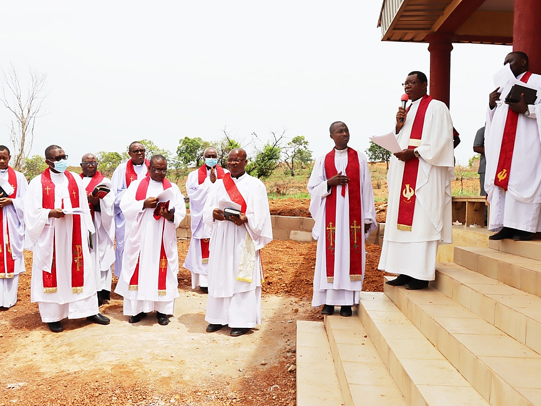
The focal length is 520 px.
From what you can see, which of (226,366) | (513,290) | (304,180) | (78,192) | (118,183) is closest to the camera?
(513,290)

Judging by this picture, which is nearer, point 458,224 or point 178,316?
point 178,316

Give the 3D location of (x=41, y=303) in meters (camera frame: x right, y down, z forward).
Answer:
(-2.80, 1.23, 6.28)

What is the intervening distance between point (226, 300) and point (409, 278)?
213 centimetres

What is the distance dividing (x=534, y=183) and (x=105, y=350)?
14.8 feet

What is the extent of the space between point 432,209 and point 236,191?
2.25m

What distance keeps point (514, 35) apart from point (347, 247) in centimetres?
285

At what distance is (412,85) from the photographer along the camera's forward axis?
540cm

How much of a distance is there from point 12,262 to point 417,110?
589cm

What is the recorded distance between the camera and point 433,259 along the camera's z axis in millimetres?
5135

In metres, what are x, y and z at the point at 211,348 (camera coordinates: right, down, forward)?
(-0.63, 1.57, 5.59)

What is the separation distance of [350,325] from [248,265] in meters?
1.42

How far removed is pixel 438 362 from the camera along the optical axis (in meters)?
3.60

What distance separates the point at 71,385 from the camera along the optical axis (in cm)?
448

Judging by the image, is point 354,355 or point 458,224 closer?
point 354,355

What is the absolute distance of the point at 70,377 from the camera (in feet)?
15.3

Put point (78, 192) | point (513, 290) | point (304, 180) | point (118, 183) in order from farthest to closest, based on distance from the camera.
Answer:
point (304, 180)
point (118, 183)
point (78, 192)
point (513, 290)

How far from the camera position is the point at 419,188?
5222 millimetres

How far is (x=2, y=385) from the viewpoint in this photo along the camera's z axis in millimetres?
4614

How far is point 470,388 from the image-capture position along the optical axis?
3168 millimetres

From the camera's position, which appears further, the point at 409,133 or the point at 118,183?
the point at 118,183

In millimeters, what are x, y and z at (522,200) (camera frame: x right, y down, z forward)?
(2345, -20, 4892)

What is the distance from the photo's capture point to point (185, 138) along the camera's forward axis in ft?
96.5
